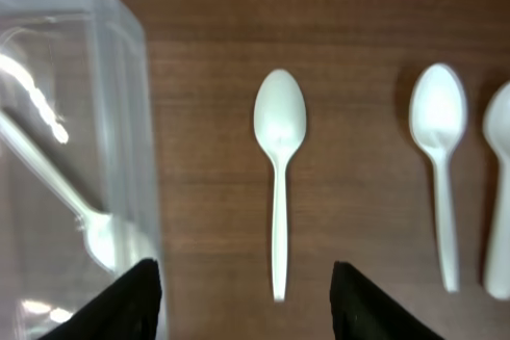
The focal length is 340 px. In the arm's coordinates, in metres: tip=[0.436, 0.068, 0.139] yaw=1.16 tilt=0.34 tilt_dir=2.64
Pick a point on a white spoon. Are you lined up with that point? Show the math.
White spoon: at (279, 104)
Spot straight below the gripper: (238, 181)
Offset right in the image ≈ 0.028 m
Offset up in the image ≈ 0.055 m
Image right, in the arm's axes = (cos(yaw), sin(yaw)) = (cos(1.16), sin(1.16)) = (0.399, 0.917)
Image up, in the arm's axes = (-sin(yaw), cos(yaw)) = (-0.917, 0.399)
Move = offset right × image right + offset up × image up = 0.028 × (0.399, 0.917) + 0.055 × (-0.917, 0.399) = (-0.039, 0.048) m
New position = tip + move = (0.436, 0.068) + (-0.039, 0.048) = (0.397, 0.116) m
Length of the move = √((-0.039)² + 0.048²) = 0.062 m
Lined up (within 0.02 m)? 0.062 ≥ 0.02, so no
